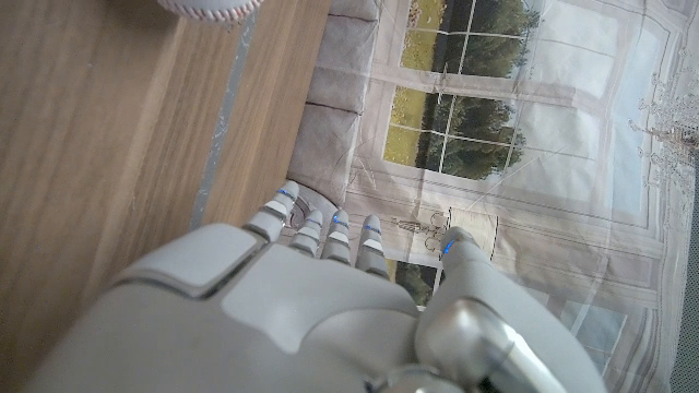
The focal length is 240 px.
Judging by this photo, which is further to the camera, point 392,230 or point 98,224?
point 392,230

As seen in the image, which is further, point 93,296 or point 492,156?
point 492,156

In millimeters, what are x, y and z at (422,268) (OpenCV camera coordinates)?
(147, 126, 526)

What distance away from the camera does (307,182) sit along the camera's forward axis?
0.514m

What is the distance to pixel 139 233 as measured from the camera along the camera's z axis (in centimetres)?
17.2

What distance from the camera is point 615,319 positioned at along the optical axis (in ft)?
1.611

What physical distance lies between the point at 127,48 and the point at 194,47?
5.6 cm

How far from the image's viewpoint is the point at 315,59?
501 mm

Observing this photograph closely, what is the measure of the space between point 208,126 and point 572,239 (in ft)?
2.107

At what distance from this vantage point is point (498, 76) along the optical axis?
487 millimetres

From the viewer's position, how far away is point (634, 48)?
0.490 m

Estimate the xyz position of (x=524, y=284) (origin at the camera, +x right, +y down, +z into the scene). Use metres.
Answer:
(0.365, 0.157, 0.520)

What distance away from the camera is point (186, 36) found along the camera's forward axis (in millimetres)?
171

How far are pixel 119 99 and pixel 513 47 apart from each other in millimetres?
609

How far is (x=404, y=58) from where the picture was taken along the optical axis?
0.518 meters

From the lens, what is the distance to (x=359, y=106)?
0.516m

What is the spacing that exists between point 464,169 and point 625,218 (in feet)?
1.060

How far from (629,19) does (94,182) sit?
0.846 m

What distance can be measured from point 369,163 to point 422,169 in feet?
0.366

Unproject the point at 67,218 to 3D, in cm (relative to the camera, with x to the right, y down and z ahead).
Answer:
(-14.8, 0.7, 12.5)

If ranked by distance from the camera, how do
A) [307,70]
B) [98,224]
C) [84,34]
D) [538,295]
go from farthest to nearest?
[538,295] > [307,70] > [98,224] > [84,34]

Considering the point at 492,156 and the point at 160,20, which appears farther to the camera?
the point at 492,156

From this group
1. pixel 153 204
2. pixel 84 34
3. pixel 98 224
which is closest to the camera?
pixel 84 34
